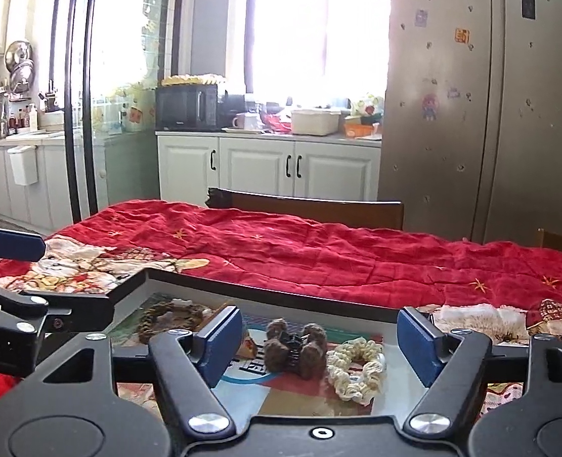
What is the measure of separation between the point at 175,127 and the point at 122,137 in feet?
1.145

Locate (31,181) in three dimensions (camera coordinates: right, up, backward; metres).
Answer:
(-2.009, 0.360, -2.512)

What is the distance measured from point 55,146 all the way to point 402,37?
236.7cm

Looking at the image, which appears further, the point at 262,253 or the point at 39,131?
the point at 39,131

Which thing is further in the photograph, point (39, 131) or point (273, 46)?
point (39, 131)

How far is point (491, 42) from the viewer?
110.4 centimetres

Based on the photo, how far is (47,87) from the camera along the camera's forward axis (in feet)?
10.334

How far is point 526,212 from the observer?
1.233m

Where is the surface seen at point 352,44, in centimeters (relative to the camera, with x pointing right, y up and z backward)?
(41.3, 111.4, -206.0)

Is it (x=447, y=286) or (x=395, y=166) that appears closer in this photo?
(x=447, y=286)

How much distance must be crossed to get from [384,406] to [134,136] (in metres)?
2.331

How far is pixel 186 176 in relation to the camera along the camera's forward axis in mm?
2201

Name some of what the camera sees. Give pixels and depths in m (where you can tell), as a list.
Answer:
- brown fuzzy hair clip (296, 349): 0.310 m
- cream crocheted scrunchie (356, 367)

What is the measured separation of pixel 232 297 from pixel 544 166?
1.327m

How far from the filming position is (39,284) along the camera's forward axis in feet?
1.447

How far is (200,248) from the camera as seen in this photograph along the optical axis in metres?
0.578

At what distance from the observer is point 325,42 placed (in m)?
2.123

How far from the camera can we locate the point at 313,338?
0.316 metres
